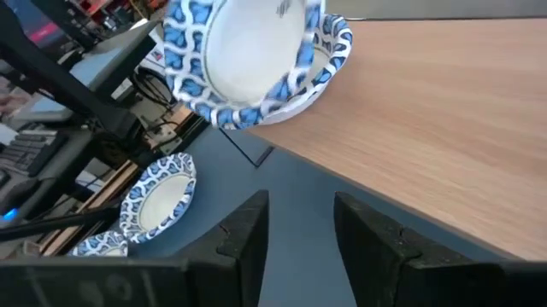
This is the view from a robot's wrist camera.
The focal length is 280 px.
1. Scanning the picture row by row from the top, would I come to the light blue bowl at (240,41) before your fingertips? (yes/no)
yes
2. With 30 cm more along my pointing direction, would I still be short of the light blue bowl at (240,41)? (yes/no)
no
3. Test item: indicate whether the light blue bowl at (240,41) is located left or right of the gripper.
left
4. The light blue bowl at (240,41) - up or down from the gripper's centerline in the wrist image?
up
